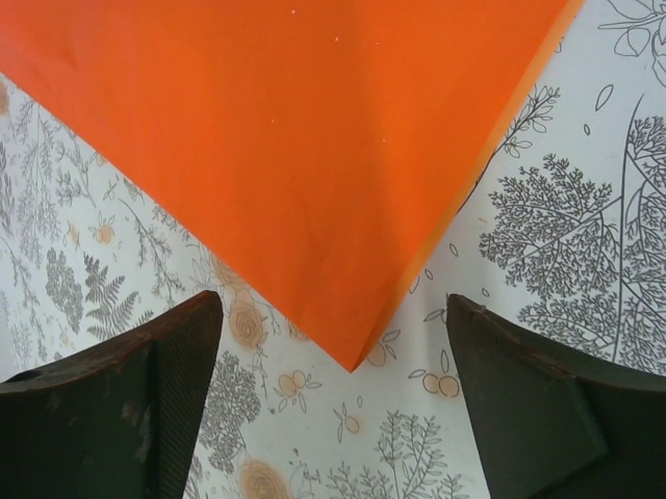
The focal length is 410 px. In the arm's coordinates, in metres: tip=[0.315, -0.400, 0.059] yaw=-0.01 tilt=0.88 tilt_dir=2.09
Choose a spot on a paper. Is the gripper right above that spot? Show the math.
Paper: at (313, 156)
Where the gripper would land: (386, 279)
Gap right in the image ≈ -0.040 m
Gap up in the image ≈ 0.058 m
Image right, in the arm's axes = (cos(yaw), sin(yaw)) = (cos(-0.01), sin(-0.01)) = (1.000, -0.010)
Image up, in the arm's axes = (-sin(yaw), cos(yaw)) = (0.010, 1.000)
Move = gap right × image right + gap up × image up = -0.040 × (1.000, -0.010) + 0.058 × (0.010, 1.000) = (-0.039, 0.058) m
Goal = tip + move = (0.315, -0.400) + (-0.039, 0.058) = (0.276, -0.342) m
Length of the move = √((-0.039)² + 0.058²) = 0.070 m
Lined up (within 0.02 m)? 0.070 ≥ 0.02, so no
